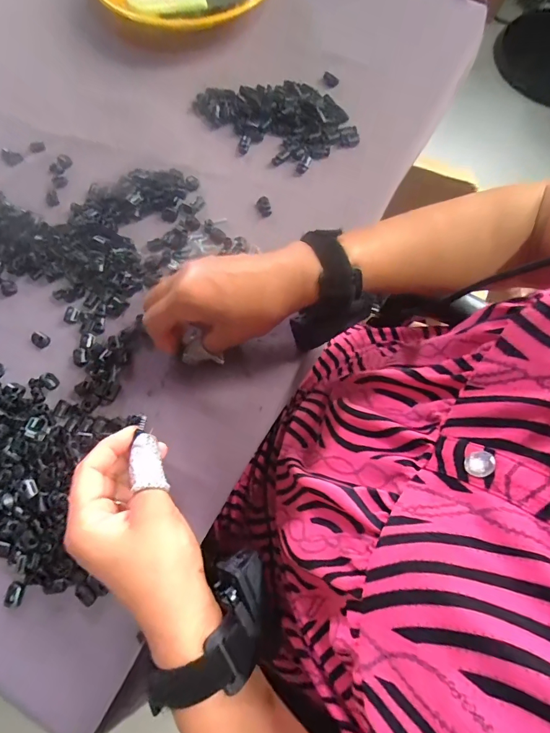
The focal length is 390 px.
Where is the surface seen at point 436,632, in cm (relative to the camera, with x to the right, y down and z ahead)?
(6.2, 10.2, 14.9)

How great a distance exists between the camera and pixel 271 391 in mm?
347

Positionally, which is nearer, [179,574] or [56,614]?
[179,574]

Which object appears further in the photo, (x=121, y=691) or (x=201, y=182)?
(x=201, y=182)

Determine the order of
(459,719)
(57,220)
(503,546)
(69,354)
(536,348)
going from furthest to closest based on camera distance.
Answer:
(57,220) → (69,354) → (536,348) → (503,546) → (459,719)

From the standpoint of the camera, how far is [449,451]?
0.20 meters

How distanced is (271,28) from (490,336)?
0.52 m

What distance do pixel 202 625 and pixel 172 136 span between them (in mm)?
477

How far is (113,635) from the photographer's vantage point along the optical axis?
287 millimetres

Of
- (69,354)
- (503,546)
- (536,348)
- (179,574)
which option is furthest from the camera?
(69,354)

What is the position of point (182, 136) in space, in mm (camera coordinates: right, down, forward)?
(-107, -265, 450)

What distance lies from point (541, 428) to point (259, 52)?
58.5 cm

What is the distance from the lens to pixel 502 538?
16.1 cm

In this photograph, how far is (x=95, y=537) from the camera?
0.24 metres

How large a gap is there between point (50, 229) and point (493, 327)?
412mm

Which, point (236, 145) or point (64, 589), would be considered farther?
point (236, 145)

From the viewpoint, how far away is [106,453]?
0.893 feet

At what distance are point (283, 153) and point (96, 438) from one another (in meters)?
0.36

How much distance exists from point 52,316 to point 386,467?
1.081 feet

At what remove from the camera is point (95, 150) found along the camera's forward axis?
0.44 m

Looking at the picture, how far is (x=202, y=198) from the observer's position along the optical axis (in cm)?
41.8

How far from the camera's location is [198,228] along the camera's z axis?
404 mm

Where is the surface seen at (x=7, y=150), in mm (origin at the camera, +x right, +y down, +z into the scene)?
(-302, -243, 441)
